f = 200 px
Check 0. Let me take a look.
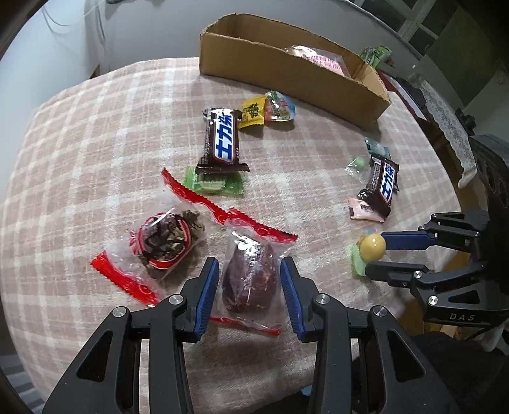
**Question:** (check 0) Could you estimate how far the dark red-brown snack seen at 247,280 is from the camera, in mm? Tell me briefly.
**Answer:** 104 mm.

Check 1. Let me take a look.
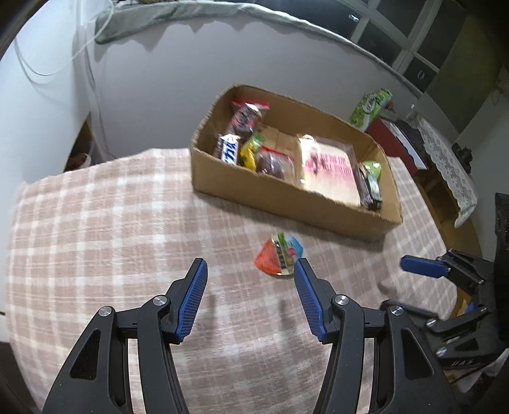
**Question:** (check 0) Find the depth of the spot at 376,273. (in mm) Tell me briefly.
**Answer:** Approximately 132 mm.

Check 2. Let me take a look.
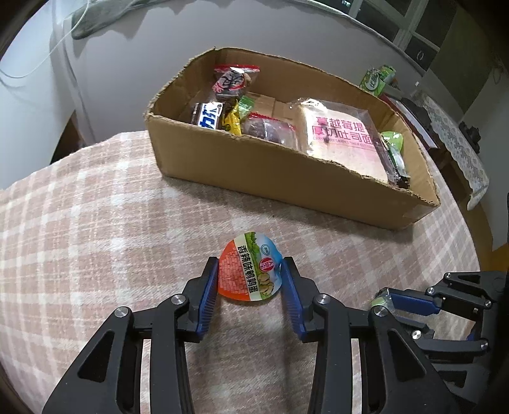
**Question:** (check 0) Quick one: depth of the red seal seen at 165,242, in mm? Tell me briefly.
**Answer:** 104 mm.

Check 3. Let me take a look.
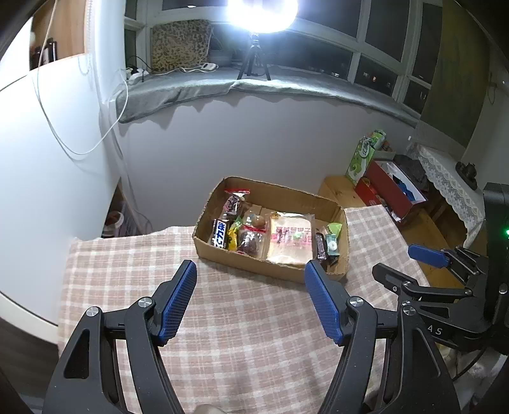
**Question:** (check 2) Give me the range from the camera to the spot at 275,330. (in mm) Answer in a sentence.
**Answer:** It's roughly 115 mm from the lens.

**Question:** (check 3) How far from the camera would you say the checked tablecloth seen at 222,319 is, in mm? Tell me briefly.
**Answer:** 273 mm or so.

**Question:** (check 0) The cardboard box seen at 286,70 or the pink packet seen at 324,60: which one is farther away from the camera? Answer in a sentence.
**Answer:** I'd go with the pink packet.

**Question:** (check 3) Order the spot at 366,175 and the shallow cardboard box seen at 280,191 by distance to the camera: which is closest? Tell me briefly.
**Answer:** The shallow cardboard box seen at 280,191.

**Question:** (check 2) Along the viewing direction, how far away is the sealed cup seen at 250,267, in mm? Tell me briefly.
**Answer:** 106 mm, roughly.

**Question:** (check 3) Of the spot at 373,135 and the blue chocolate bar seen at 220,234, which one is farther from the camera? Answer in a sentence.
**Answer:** The spot at 373,135 is further away.

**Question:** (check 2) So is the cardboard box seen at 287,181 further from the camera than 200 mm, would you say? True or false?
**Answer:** False

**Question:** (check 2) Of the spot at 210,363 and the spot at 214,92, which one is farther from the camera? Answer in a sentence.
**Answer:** The more distant is the spot at 214,92.

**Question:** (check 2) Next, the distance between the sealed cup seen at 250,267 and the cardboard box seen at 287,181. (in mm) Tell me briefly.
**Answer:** Straight line: 62 mm.

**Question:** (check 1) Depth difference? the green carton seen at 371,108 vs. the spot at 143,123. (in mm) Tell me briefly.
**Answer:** Close to 112 mm.

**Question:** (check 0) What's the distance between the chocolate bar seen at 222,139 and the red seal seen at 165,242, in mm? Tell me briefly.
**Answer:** ~92 mm

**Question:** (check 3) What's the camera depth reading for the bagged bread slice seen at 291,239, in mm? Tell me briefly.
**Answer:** 339 mm, roughly.

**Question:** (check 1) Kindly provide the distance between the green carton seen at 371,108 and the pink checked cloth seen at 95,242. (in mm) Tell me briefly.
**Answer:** About 1018 mm apart.

